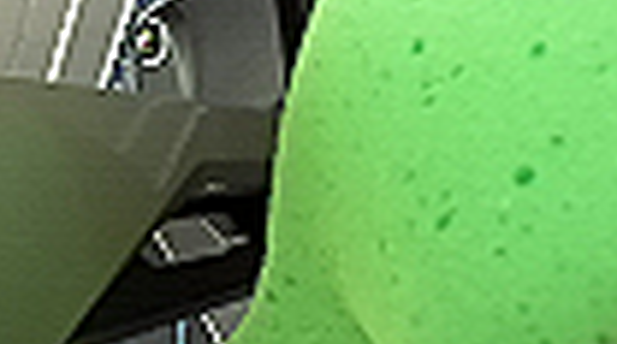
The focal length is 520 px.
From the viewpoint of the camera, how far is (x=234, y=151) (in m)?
0.198

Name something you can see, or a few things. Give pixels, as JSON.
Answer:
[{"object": "sponge", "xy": [542, 139]}]

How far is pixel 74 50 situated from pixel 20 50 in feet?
0.335

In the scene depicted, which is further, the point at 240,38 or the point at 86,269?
the point at 240,38

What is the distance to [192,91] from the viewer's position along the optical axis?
0.596m

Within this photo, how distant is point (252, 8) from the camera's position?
56.2 cm

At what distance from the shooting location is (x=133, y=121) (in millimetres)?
167

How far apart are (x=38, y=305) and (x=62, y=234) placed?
0.057 ft

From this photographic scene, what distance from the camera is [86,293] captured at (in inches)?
5.48

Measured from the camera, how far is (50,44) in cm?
115.4

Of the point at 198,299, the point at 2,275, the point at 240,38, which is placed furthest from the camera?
the point at 240,38

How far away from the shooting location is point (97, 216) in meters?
0.143

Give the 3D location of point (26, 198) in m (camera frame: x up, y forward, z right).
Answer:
(-0.006, 0.128, -0.065)

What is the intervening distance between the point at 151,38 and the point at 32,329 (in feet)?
1.782

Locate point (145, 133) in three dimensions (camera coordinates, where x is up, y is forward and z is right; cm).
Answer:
(1.2, 16.9, -5.1)

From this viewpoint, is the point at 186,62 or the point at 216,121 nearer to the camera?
the point at 216,121

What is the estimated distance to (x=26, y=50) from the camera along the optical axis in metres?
1.137

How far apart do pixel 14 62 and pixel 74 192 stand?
1151 millimetres
